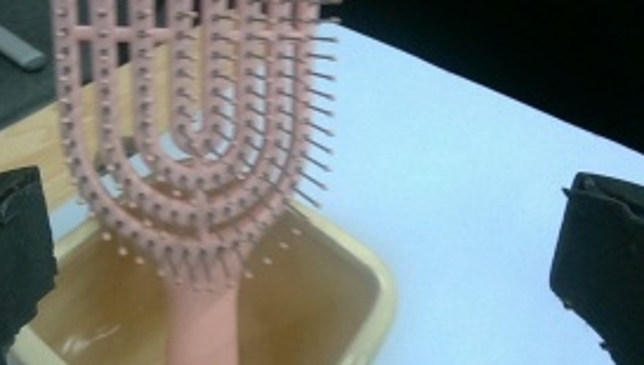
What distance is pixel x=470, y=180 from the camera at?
Roughly 36.8 cm.

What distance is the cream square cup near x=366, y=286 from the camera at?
Roughly 15.0 cm from the viewpoint.

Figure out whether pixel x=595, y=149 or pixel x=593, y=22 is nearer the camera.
The closer one is pixel x=595, y=149.

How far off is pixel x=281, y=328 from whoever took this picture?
Roughly 19.7 cm.

